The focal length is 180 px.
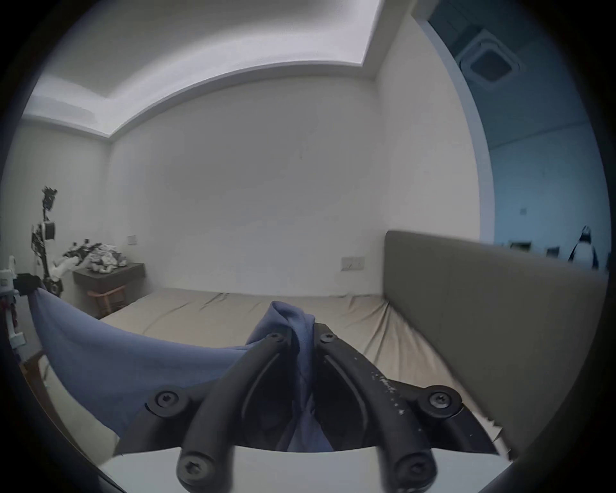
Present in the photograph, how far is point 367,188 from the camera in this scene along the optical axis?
1.27 meters

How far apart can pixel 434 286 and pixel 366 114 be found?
1.36 metres

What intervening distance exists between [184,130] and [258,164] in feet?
2.96

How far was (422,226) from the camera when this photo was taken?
2.876ft

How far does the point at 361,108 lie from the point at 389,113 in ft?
0.79

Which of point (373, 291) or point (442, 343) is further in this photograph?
point (373, 291)

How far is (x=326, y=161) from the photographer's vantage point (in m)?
1.25

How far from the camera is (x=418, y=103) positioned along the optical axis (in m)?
0.69

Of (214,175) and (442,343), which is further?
(214,175)

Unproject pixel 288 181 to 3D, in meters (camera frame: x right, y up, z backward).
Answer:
(-0.139, 0.478, -1.268)

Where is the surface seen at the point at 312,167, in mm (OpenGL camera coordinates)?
(34, 583, -1253)

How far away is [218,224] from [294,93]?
1255mm

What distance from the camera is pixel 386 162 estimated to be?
123.7 centimetres

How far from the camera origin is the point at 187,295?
1.28 m

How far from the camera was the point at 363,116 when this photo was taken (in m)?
1.19

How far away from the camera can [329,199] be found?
1.28 m

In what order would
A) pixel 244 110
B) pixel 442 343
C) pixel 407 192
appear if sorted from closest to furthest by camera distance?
pixel 442 343, pixel 407 192, pixel 244 110

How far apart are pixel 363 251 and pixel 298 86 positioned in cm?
150.2

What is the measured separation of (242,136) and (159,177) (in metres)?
0.90

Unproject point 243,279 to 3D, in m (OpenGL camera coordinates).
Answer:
(-0.504, -0.255, -1.363)

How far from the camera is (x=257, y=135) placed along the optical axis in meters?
1.22

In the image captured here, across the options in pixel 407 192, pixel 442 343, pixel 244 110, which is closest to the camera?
pixel 442 343

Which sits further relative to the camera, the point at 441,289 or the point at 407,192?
the point at 407,192
